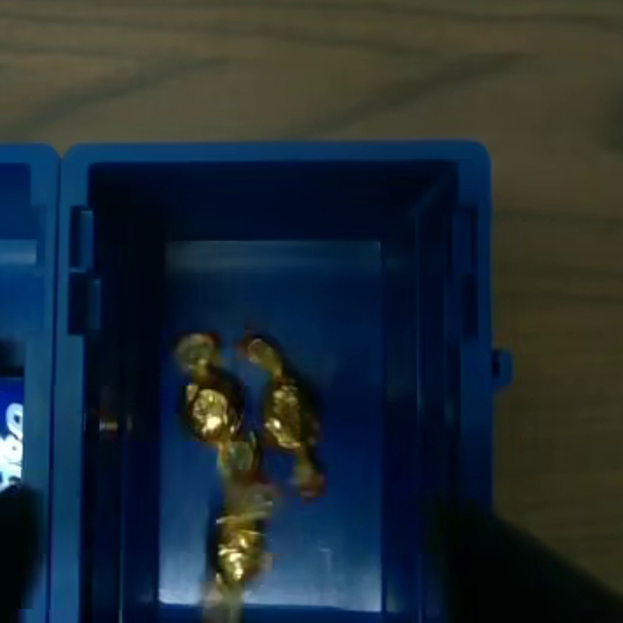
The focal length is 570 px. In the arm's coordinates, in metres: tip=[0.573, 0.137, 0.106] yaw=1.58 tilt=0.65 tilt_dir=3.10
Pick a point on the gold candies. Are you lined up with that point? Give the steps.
Gold candies: at (245, 438)
Spot straight below the gripper: (258, 410)
Offset right in the picture ≈ -0.004 m
Offset up in the picture ≈ -0.011 m
Picture right, in the arm's axes = (cos(yaw), sin(yaw)) = (cos(1.58), sin(1.58)) = (-0.009, 1.000)
Picture up, in the arm's axes = (-sin(yaw), cos(yaw)) = (-1.000, -0.009)
Move = offset right × picture right + offset up × picture up = -0.004 × (-0.009, 1.000) + (-0.011) × (-1.000, -0.009) = (0.011, -0.004) m
Goal = tip + move = (0.573, 0.137) + (0.011, -0.004) = (0.584, 0.133) m
Length of the move = √(0.011² + (-0.004)²) = 0.012 m
Lined up (within 0.02 m)? 0.012 < 0.02, so yes
